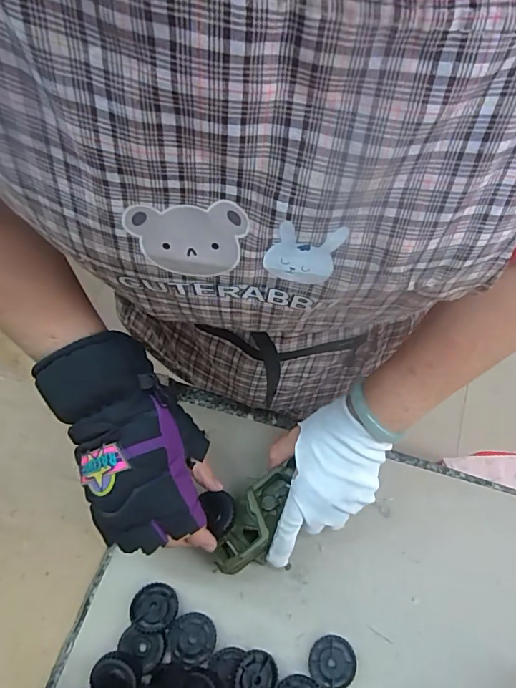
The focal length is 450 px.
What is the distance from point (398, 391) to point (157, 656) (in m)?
0.34

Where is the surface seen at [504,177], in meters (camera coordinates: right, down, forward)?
(0.097, -0.065, 0.172)

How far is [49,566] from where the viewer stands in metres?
0.47

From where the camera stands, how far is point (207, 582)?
1.496 ft

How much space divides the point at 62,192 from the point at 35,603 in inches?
17.05

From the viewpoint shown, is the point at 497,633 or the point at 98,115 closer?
the point at 98,115

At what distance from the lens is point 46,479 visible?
50.6 cm

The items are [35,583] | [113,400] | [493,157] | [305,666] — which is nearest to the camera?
[493,157]

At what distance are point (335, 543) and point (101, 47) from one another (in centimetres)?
45.5

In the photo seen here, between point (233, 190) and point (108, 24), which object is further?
point (233, 190)

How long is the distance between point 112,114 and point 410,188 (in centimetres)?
11.2

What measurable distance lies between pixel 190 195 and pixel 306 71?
66 millimetres

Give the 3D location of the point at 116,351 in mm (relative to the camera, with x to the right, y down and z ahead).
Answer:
(-112, 7, 372)

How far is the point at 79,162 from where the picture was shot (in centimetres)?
18.0

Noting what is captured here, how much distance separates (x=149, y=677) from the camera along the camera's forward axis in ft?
1.35

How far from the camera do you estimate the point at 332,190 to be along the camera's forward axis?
0.17 m

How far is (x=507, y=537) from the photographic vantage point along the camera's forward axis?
456 millimetres

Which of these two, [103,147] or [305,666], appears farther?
[305,666]

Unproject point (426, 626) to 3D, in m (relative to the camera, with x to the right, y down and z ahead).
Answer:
(0.170, 0.282, 0.423)

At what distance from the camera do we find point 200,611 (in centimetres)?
44.1

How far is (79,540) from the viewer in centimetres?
47.6

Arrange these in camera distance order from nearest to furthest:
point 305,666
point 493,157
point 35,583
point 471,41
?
1. point 471,41
2. point 493,157
3. point 305,666
4. point 35,583

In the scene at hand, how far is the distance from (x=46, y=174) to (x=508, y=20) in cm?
17.1
